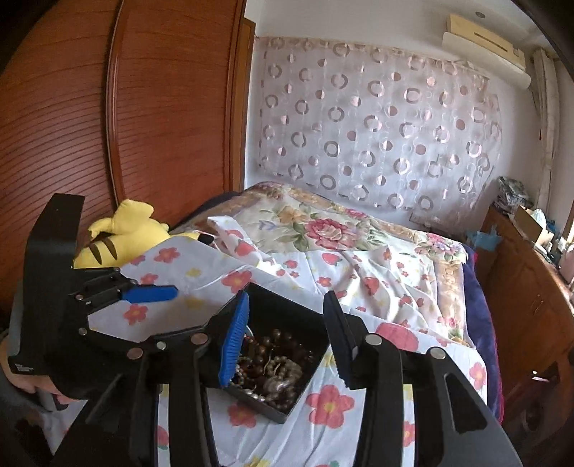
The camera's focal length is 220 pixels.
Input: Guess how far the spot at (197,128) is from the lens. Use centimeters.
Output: 92.8 cm.
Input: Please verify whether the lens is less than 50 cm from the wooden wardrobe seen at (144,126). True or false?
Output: False.
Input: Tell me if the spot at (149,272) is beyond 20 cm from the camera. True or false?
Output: True.
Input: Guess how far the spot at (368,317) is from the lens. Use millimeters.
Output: 314 mm.
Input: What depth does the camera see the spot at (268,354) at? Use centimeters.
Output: 23.4 cm.
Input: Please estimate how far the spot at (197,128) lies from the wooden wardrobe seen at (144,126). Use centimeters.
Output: 31.8 cm.
